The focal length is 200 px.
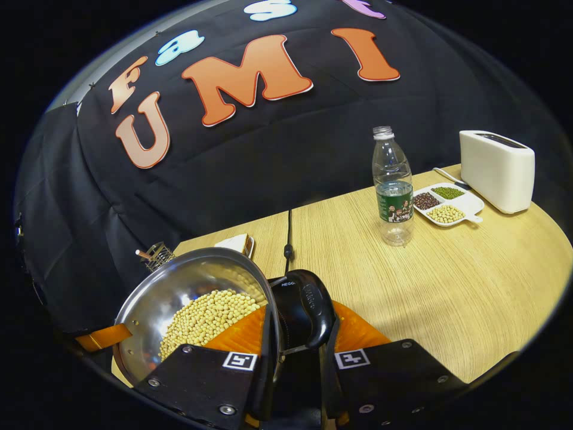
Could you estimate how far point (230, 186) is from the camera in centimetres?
59.9

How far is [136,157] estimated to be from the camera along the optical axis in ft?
1.694

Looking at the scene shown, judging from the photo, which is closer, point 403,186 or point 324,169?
point 403,186

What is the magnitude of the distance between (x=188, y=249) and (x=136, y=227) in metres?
0.332

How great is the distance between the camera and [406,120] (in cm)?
44.7

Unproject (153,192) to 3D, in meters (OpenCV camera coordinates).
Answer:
(-0.513, -0.101, 0.601)

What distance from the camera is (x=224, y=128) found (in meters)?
0.493

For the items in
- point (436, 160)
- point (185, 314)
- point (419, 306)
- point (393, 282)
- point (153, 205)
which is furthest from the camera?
point (153, 205)

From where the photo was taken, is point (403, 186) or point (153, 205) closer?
point (403, 186)

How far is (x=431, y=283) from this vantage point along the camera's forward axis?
199mm

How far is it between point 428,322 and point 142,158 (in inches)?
35.11

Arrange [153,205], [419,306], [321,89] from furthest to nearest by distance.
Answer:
[153,205]
[321,89]
[419,306]

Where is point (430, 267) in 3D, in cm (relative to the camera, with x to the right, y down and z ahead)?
(22.3, 9.2, 22.2)

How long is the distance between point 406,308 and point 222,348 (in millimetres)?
236

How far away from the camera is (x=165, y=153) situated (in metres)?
0.520

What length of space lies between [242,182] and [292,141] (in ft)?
0.702

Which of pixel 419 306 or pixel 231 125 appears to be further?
pixel 231 125

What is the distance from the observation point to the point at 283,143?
529 millimetres

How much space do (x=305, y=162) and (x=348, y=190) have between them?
0.590ft

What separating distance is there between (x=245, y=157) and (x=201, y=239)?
352 millimetres

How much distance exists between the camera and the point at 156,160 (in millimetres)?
531

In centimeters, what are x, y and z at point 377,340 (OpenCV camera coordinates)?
(4.6, 7.3, 6.9)

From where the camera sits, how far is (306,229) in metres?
0.457
